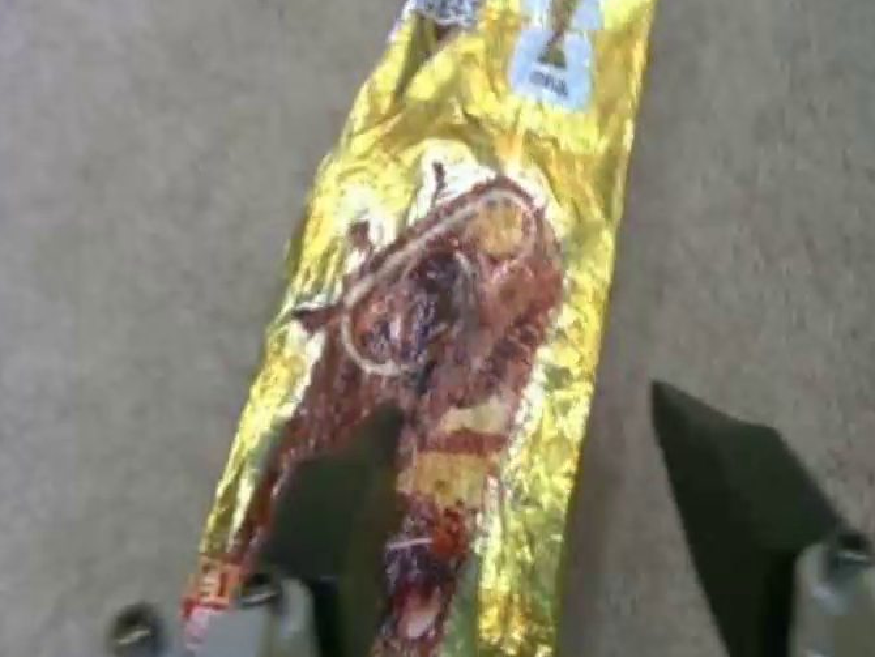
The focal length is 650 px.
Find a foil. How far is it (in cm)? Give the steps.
Pixel: (468, 230)
Opposite edges: (266, 339), (593, 389)
Apparent size = √((593 - 266)² + (389 - 339)²) = 331 px
Actual size ≈ 6.9 cm
Depth = focal length × actual size / apparent size = 650 × 6.9 / 331 = 13.5 cm
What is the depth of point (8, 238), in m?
0.15
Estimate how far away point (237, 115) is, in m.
0.16
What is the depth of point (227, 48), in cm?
16.4
